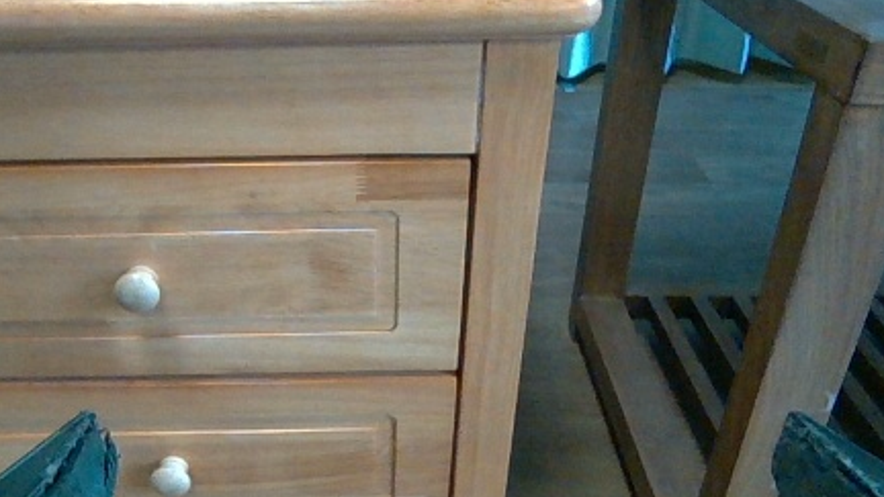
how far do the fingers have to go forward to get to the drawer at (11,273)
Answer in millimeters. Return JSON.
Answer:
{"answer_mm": 316}
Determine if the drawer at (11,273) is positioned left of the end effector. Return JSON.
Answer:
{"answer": true}
